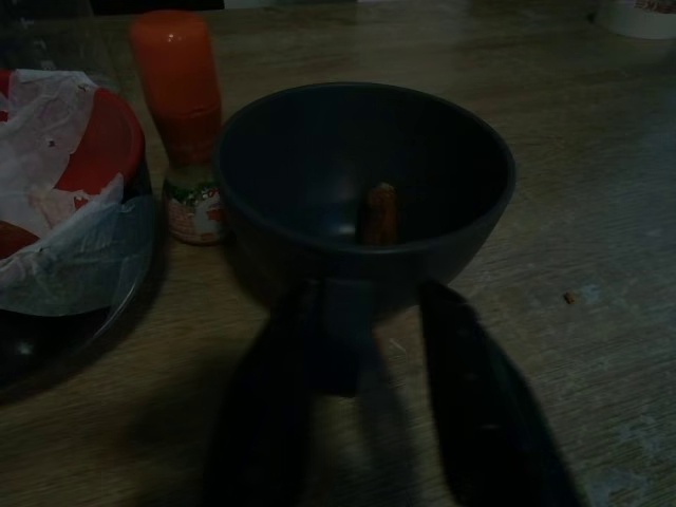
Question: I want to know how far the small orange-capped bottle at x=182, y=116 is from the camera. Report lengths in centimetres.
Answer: Estimated at 16.8 cm.

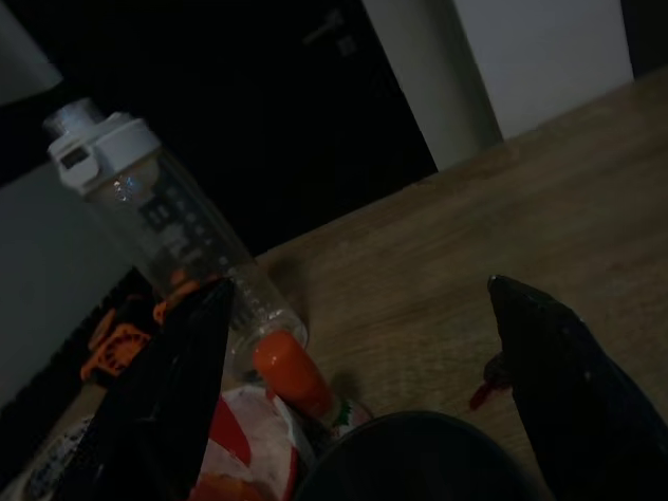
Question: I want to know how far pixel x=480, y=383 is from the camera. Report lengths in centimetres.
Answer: Estimated at 26.3 cm.

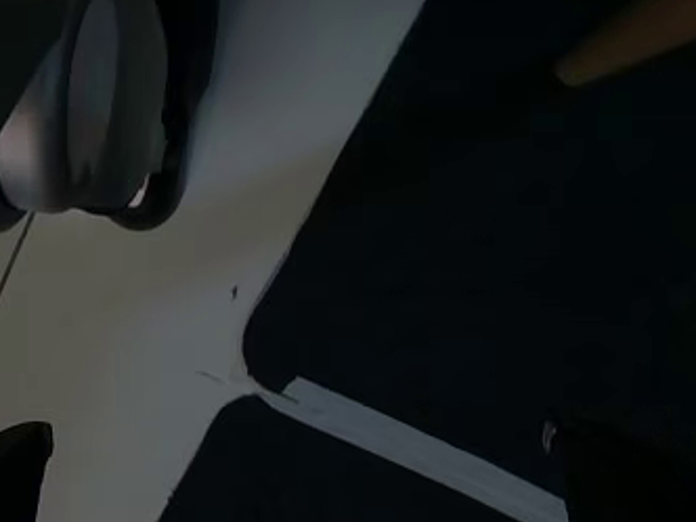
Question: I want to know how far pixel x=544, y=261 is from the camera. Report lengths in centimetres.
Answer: Estimated at 65.3 cm.

